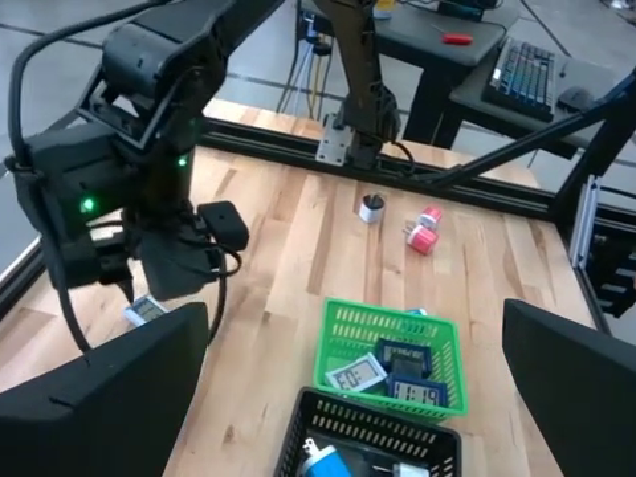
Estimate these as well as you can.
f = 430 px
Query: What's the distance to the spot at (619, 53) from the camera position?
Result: Approximately 366.0 cm.
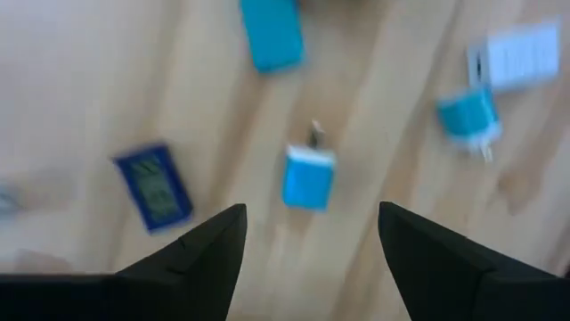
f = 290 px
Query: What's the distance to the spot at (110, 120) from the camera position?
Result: Approximately 20.7 cm.
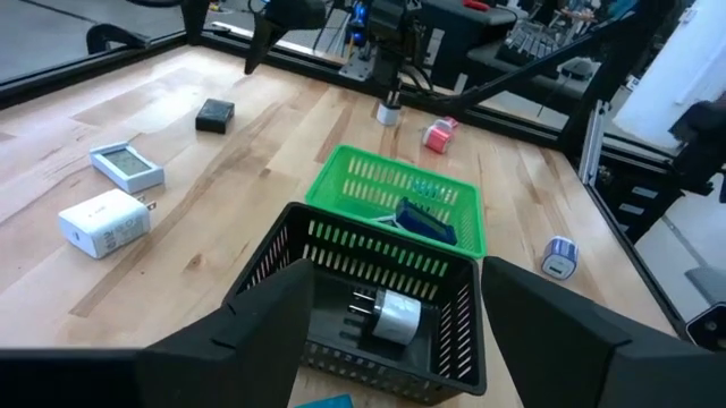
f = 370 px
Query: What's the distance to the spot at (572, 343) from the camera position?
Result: Approximately 6.7 cm.
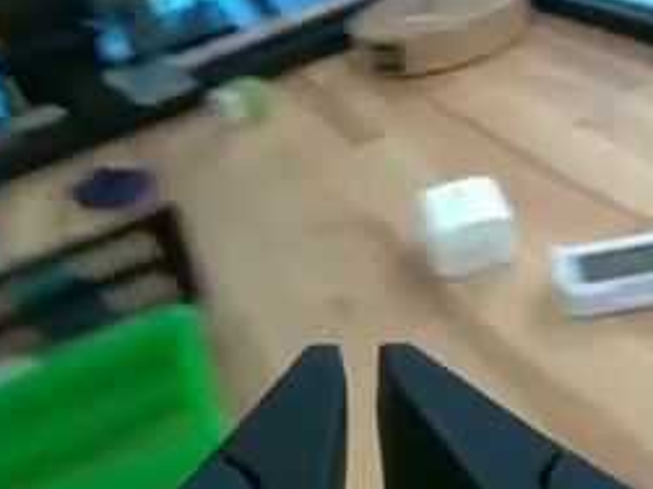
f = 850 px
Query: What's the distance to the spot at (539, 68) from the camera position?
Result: Approximately 59.6 cm.
